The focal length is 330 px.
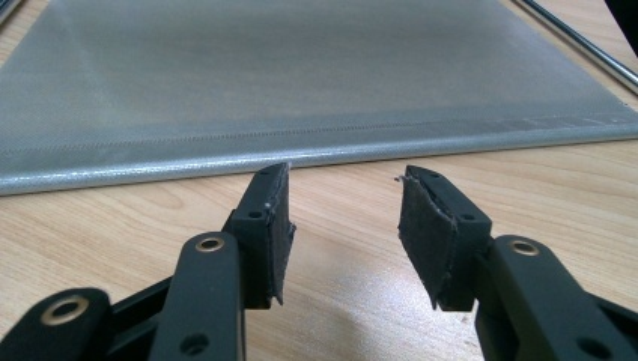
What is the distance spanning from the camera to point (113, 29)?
0.822ft

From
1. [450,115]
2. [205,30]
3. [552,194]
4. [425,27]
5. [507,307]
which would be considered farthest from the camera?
[425,27]

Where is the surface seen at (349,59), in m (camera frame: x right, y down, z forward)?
(0.024, -0.093, 0.251)

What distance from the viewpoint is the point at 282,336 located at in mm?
124

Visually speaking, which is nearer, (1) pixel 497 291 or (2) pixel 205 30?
(1) pixel 497 291

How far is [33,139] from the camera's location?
17.4cm

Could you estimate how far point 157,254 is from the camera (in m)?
0.140

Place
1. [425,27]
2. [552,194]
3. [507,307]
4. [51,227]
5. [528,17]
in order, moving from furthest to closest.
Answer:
[528,17]
[425,27]
[552,194]
[51,227]
[507,307]

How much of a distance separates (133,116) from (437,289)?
0.189 meters

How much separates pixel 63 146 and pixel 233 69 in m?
0.112

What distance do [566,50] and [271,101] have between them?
0.276 metres

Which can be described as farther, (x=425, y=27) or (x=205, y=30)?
(x=425, y=27)

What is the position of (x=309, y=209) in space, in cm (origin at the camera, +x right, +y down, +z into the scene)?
(-0.5, 1.5, 16.2)

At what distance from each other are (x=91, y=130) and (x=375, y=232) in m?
0.165

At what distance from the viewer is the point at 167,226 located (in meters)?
0.149

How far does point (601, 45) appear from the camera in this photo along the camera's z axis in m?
0.306

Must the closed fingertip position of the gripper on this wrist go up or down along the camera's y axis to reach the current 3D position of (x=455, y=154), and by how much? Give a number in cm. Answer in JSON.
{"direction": "up", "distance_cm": 2.2}

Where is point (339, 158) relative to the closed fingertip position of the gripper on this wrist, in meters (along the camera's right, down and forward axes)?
(0.003, -0.019, 0.069)

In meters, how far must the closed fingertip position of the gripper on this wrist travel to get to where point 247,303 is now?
0.048

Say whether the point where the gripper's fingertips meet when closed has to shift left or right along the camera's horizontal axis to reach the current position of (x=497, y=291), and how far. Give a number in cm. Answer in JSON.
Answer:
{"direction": "right", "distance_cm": 2.6}

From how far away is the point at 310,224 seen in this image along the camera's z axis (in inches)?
6.17

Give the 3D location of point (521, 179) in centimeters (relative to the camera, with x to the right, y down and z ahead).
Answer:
(11.7, 0.0, 18.7)

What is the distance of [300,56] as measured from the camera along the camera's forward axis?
0.248 meters

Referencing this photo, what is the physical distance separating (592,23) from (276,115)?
361mm

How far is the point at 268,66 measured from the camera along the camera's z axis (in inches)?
9.30

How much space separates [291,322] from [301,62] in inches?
7.26
